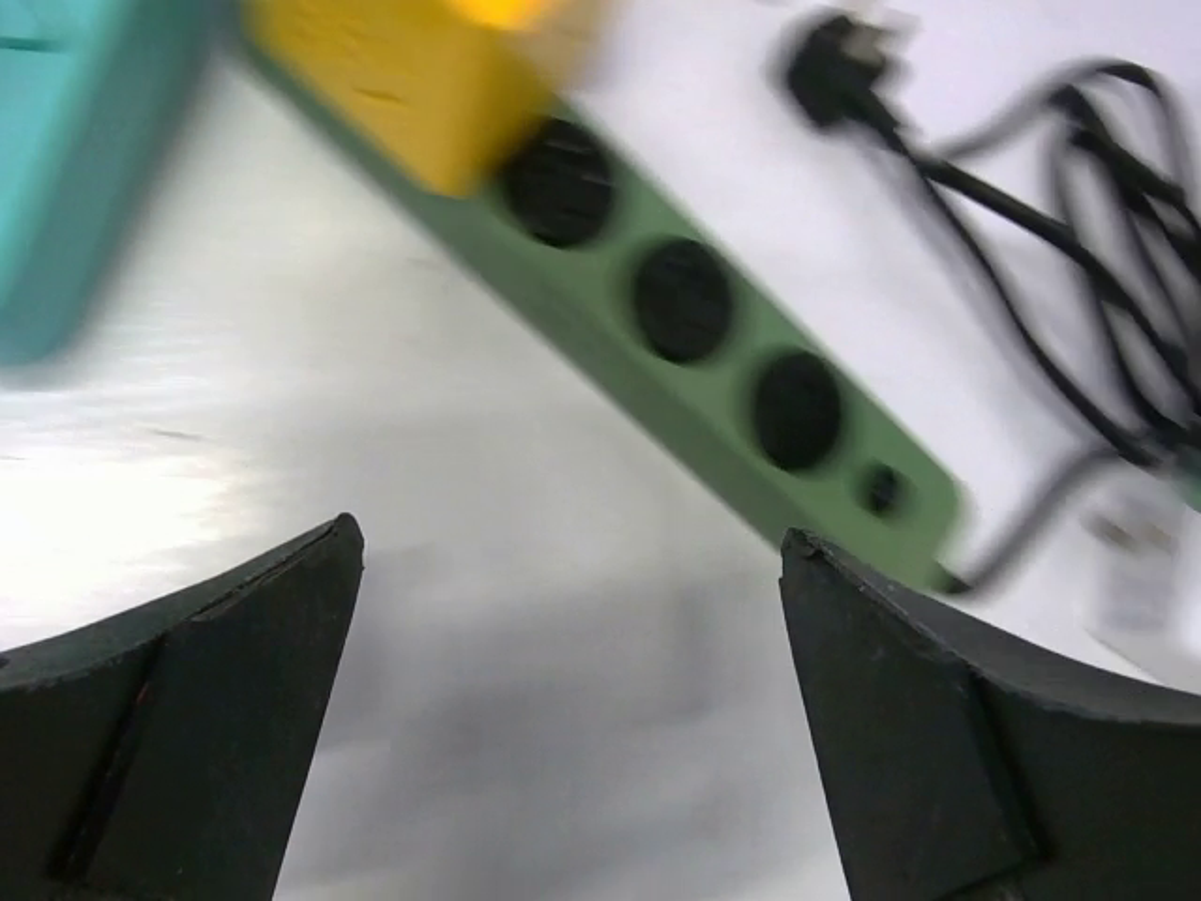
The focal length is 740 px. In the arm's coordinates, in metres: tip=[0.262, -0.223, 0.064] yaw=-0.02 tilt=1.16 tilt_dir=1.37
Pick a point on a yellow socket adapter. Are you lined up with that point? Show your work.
Yellow socket adapter: pixel (447, 83)
Spot straight below the gripper: (498, 564)
Gap right in the image ≈ -0.034 m
Gap up in the image ≈ 0.085 m
Image right, in the arm's axes = (cos(yaw), sin(yaw)) = (cos(-0.02), sin(-0.02)) = (1.000, -0.020)
Image up, in the arm's axes = (-sin(yaw), cos(yaw)) = (0.020, 1.000)
Move = gap right × image right + gap up × image up = -0.034 × (1.000, -0.020) + 0.085 × (0.020, 1.000) = (-0.032, 0.086) m
New position = tip + move = (0.262, -0.223) + (-0.032, 0.086) = (0.230, -0.137) m
Distance to move = √((-0.032)² + 0.086²) = 0.092 m
Lined up (within 0.02 m)? 0.092 ≥ 0.02, so no
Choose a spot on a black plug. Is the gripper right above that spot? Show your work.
Black plug: pixel (836, 64)
Spot straight below the gripper: (498, 564)
Gap right in the image ≈ 0.102 m
Gap up in the image ≈ 0.172 m
Image right, in the arm's axes = (cos(yaw), sin(yaw)) = (cos(-0.02), sin(-0.02)) = (1.000, -0.020)
Image up, in the arm's axes = (-sin(yaw), cos(yaw)) = (0.020, 1.000)
Move = gap right × image right + gap up × image up = 0.102 × (1.000, -0.020) + 0.172 × (0.020, 1.000) = (0.105, 0.170) m
New position = tip + move = (0.262, -0.223) + (0.105, 0.170) = (0.367, -0.053) m
Distance to move = √(0.105² + 0.170²) = 0.200 m
Lined up (within 0.02 m)? 0.200 ≥ 0.02, so no
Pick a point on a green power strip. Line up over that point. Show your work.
Green power strip: pixel (603, 267)
Spot straight below the gripper: (498, 564)
Gap right in the image ≈ 0.016 m
Gap up in the image ≈ 0.075 m
Image right, in the arm's axes = (cos(yaw), sin(yaw)) = (cos(-0.02), sin(-0.02)) = (1.000, -0.020)
Image up, in the arm's axes = (-sin(yaw), cos(yaw)) = (0.020, 1.000)
Move = gap right × image right + gap up × image up = 0.016 × (1.000, -0.020) + 0.075 × (0.020, 1.000) = (0.018, 0.075) m
New position = tip + move = (0.262, -0.223) + (0.018, 0.075) = (0.280, -0.148) m
Distance to move = √(0.018² + 0.075²) = 0.077 m
Lined up already (within 0.02 m)? 0.077 ≥ 0.02, so no
